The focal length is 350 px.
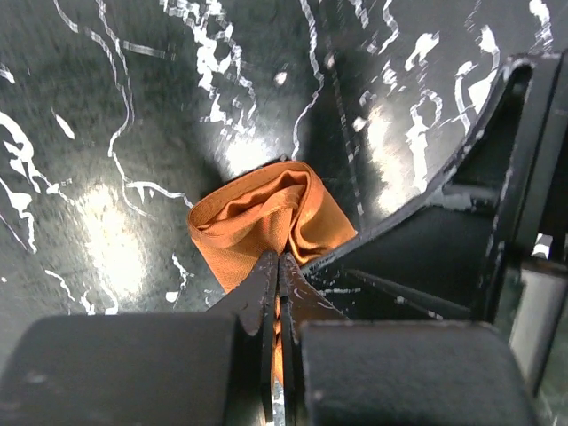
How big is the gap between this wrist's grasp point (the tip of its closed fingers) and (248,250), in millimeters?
17

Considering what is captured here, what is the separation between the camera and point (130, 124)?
160mm

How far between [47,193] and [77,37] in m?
0.070

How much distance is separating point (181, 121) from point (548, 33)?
0.721ft

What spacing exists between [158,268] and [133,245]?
17mm

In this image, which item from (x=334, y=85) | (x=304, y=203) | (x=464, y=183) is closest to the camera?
(x=464, y=183)

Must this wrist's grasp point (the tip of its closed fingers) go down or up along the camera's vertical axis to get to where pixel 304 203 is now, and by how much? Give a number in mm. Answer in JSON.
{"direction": "up", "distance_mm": 25}

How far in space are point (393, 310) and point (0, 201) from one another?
0.173 m

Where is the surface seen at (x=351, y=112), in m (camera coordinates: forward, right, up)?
(0.185, 0.035, 0.056)

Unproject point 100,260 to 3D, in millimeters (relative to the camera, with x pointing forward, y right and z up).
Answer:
(170, -91, -22)

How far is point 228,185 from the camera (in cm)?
17.2

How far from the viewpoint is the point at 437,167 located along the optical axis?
0.206 metres

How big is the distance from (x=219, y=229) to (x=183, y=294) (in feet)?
0.160

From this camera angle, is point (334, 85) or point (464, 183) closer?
point (464, 183)

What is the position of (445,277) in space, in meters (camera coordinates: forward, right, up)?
(0.107, 0.050, -0.019)

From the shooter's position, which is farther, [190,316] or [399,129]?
[399,129]

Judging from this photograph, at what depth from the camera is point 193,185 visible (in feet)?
0.568

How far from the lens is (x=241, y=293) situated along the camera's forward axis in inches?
3.83

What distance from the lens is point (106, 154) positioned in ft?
0.524

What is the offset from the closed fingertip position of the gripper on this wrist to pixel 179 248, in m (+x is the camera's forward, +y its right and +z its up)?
(0.029, -0.053, 0.002)

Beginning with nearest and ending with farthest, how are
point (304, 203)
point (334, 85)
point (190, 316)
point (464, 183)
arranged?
1. point (190, 316)
2. point (464, 183)
3. point (304, 203)
4. point (334, 85)

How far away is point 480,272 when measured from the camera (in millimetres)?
92

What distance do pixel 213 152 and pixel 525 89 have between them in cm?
12.9

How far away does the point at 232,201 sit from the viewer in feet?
0.552

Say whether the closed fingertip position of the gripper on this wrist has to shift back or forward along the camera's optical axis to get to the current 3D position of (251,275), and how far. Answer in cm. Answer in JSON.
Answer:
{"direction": "back", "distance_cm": 3.5}

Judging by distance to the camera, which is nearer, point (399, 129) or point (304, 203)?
point (304, 203)

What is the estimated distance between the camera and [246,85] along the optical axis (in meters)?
0.168
